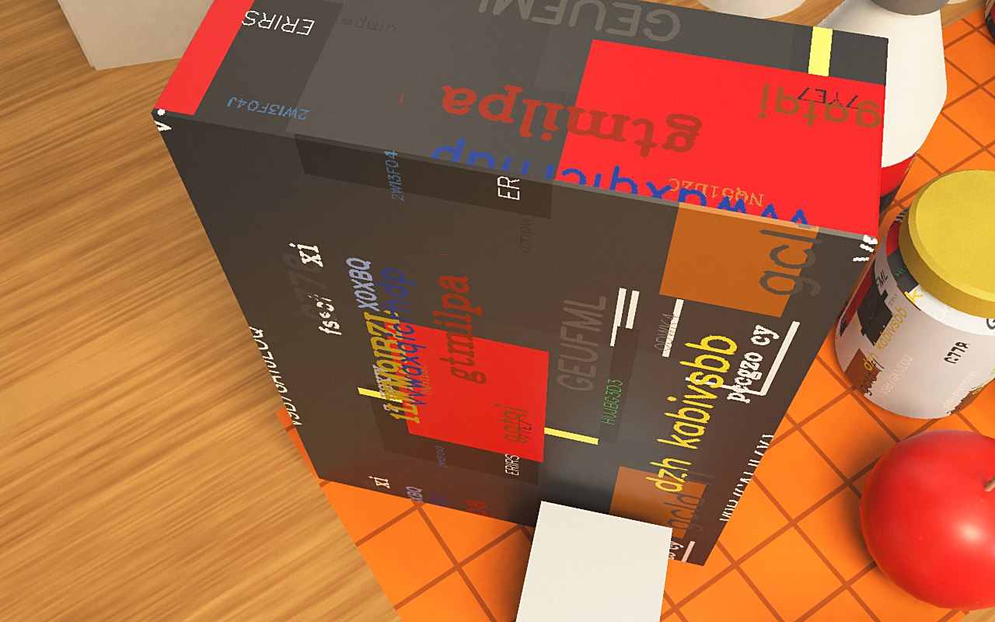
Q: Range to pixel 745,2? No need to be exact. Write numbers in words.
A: fifty-five centimetres
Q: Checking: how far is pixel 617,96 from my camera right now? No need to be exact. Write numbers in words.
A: twenty-three centimetres
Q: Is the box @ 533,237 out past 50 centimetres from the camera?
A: no
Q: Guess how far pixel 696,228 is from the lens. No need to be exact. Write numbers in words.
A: twenty-two centimetres
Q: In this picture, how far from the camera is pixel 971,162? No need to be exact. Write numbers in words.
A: fifty-one centimetres
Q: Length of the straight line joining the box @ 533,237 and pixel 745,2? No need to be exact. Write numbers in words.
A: thirty-eight centimetres
